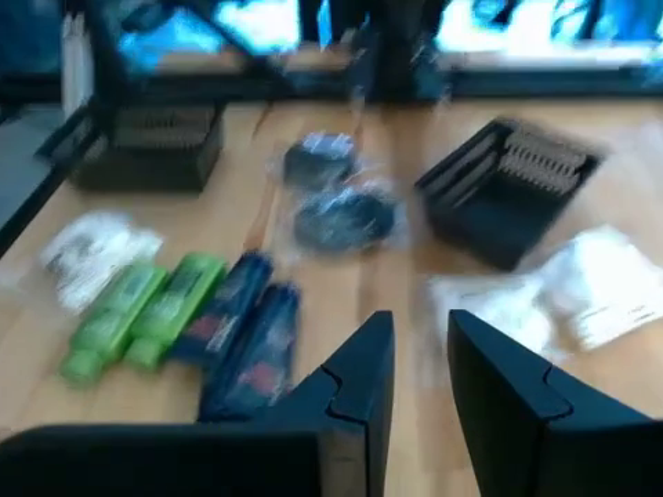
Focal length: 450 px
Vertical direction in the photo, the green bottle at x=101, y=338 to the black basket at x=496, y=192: up.
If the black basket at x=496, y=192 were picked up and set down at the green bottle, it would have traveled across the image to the left.
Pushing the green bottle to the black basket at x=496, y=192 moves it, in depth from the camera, farther
